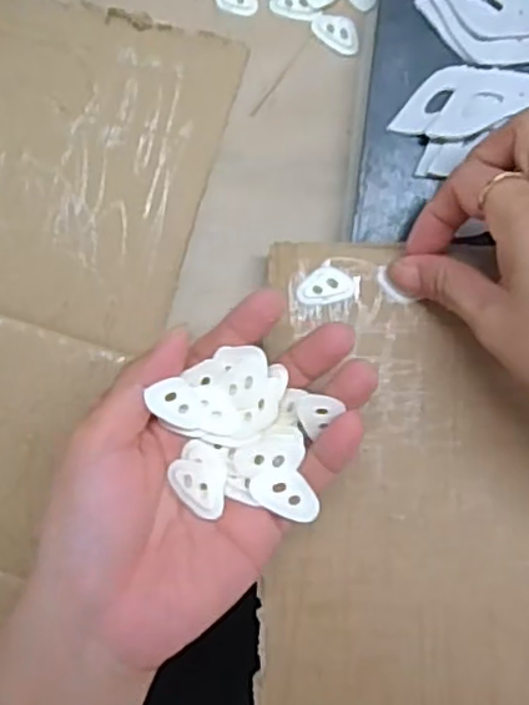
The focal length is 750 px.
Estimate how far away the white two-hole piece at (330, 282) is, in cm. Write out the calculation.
Opposite edges: (295, 291), (359, 280)
Actual size ≈ 2.9 cm
Size in the image = √((359 − 295)² + (291 − 280)²) = 65 px
Depth = focal length × actual size / size in the image = 750 × 2.9 / 65 = 33.5 cm
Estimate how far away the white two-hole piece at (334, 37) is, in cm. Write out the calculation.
Opposite edges: (311, 31), (357, 31)
Actual size ≈ 2.3 cm
Size in the image = 357 − 311 = 46 px
Depth = focal length × actual size / size in the image = 750 × 2.3 / 46 = 37.5 cm
